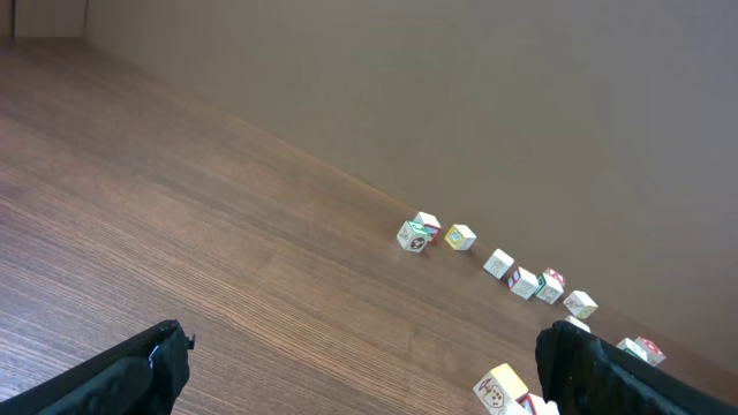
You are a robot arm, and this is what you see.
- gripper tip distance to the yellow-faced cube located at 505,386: 29 cm
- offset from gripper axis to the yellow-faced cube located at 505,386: 12 cm right and 21 cm down
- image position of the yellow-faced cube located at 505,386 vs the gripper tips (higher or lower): lower
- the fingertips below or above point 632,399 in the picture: above
